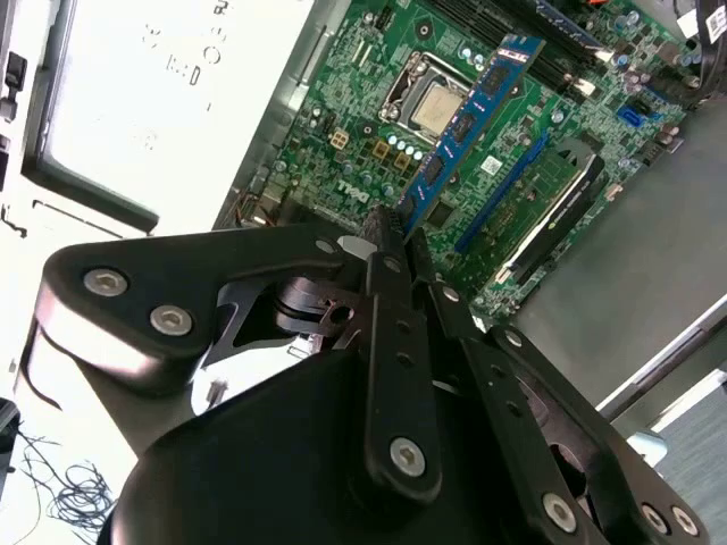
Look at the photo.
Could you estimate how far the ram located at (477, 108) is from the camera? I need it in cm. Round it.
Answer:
15 cm.
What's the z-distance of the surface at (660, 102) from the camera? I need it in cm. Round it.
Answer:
31 cm.
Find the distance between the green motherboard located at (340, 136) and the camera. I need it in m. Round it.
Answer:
0.32 m.
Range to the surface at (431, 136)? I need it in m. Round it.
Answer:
0.32 m.
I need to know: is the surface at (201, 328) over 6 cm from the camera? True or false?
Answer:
True.
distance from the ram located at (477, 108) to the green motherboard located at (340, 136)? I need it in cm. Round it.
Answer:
18 cm.
